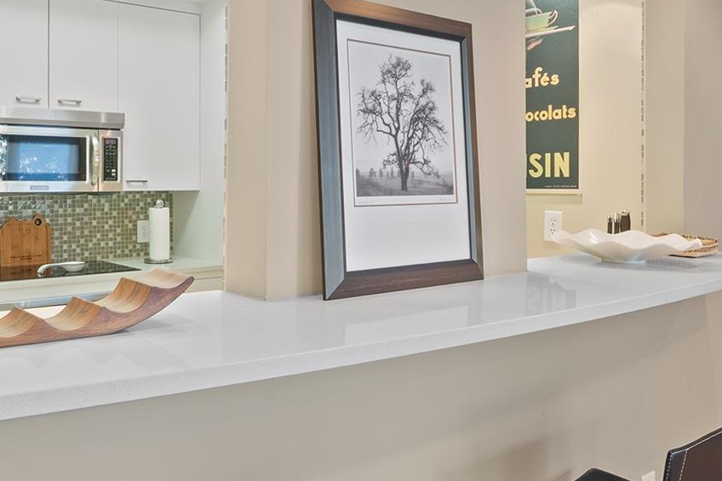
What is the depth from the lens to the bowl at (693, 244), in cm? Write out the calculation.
Edges: (673, 250), (716, 252)
True span across the line of sight ~ 13.2 cm
Span in the image = sqrt((716 - 673)**2 + (252 - 250)**2) = 43 px
Focal length ~ 730 px
Depth = focal length * true span / span in the image = 730 * 13.2 / 43 = 224.1 cm
